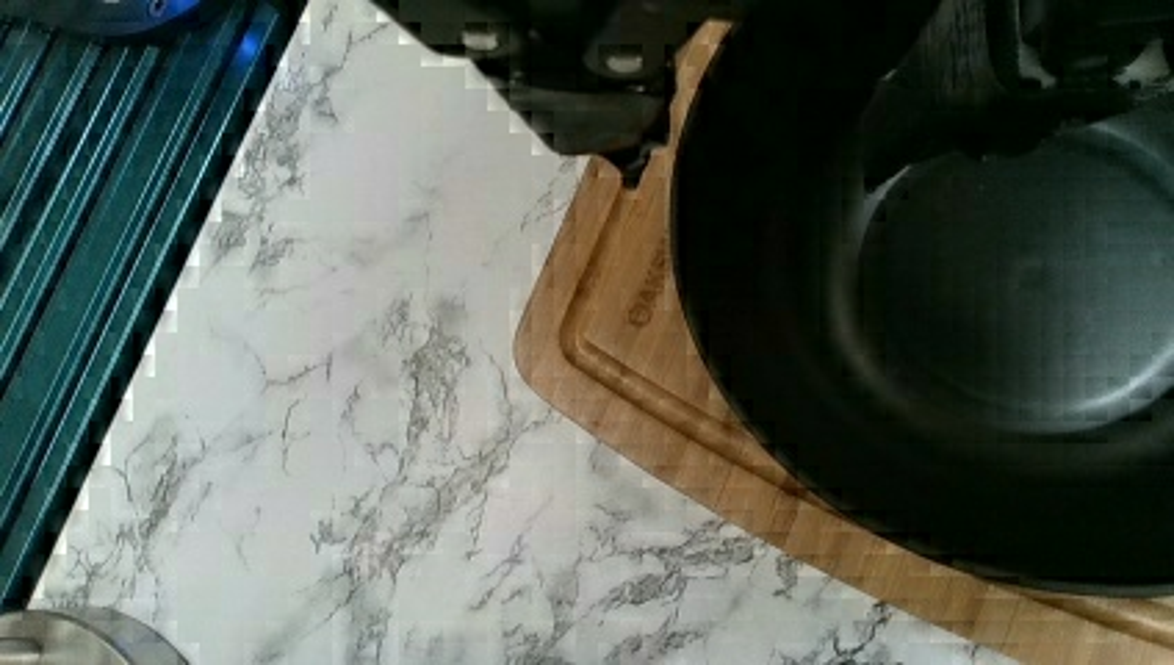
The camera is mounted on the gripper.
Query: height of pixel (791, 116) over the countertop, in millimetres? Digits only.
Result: 50
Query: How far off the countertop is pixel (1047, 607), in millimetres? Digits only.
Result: 16
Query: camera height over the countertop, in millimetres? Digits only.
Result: 269
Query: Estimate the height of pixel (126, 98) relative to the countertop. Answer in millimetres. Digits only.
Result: 0
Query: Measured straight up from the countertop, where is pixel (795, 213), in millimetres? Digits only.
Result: 32
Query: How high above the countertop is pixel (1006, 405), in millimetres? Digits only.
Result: 15
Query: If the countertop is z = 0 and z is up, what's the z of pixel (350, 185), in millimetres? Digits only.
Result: 0
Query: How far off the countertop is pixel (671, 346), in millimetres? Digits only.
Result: 18
